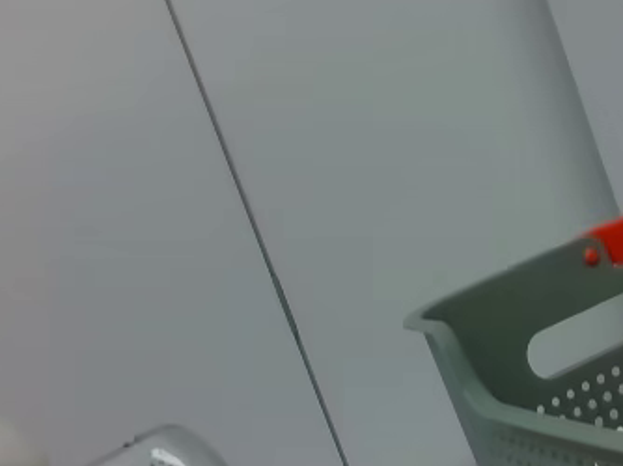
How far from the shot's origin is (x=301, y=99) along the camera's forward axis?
866 millimetres

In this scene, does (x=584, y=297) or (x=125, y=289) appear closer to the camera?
(x=584, y=297)

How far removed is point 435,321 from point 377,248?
36.8cm

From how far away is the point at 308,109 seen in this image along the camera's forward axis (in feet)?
2.846

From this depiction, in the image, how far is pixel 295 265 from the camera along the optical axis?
2.835 ft

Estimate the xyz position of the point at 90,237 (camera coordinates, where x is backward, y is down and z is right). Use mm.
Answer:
(-822, 3, -158)

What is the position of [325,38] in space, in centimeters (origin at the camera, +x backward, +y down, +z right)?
(-87.1, -15.0, 1.1)

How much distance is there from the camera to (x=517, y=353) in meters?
0.587

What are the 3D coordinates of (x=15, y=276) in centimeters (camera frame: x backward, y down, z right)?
(-80.9, 3.1, -20.6)

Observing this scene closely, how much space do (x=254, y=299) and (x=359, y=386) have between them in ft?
0.355

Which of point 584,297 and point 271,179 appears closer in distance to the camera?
point 584,297

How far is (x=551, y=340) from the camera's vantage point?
3.012ft

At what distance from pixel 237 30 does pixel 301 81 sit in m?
0.060

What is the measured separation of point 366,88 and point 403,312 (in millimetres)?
178

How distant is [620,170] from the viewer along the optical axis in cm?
89.1

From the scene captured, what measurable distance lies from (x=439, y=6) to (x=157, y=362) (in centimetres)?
35.4

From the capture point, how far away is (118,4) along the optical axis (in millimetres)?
829

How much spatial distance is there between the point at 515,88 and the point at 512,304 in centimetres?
36.7

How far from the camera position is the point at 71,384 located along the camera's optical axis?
81.8 cm

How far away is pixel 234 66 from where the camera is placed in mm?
852

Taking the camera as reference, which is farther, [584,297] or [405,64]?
[405,64]
